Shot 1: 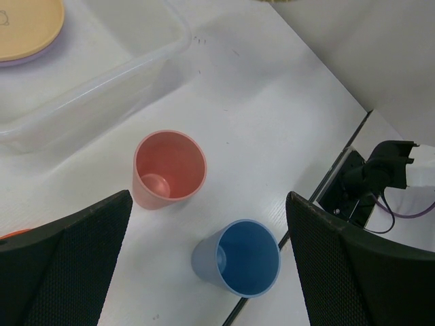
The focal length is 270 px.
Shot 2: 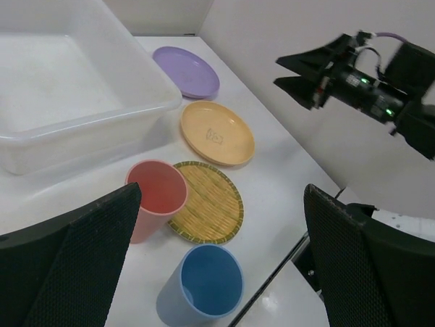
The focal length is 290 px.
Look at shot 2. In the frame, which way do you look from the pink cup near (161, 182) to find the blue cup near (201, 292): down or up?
down
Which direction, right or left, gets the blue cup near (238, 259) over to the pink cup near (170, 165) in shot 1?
left
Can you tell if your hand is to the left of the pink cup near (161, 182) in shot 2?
no
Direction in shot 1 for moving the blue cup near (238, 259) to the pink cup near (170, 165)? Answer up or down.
up
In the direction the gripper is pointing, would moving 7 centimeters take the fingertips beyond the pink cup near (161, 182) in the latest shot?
no
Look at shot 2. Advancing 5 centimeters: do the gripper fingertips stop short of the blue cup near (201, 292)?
no
